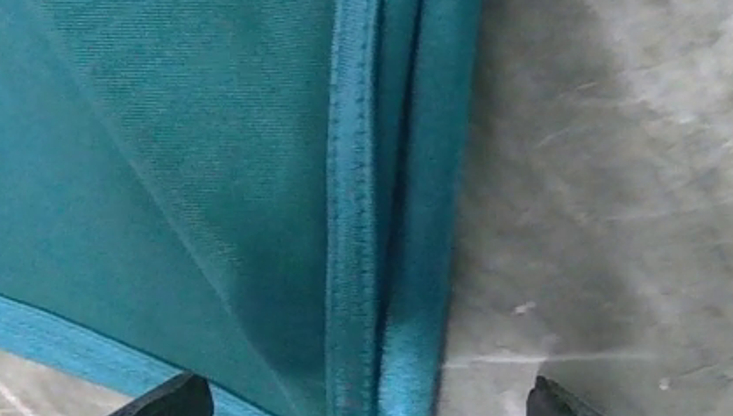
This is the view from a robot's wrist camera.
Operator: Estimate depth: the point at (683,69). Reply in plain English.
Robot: Its depth is about 12.0 centimetres.
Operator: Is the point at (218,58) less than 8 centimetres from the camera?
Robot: no
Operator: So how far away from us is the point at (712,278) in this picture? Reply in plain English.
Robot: That's 12.7 centimetres.
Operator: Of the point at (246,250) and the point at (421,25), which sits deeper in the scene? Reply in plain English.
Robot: The point at (246,250), it's more distant.
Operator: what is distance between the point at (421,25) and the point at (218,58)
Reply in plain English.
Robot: Best guess: 4.1 centimetres.
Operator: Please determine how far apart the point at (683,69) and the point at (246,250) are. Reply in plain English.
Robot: Estimated: 8.7 centimetres.
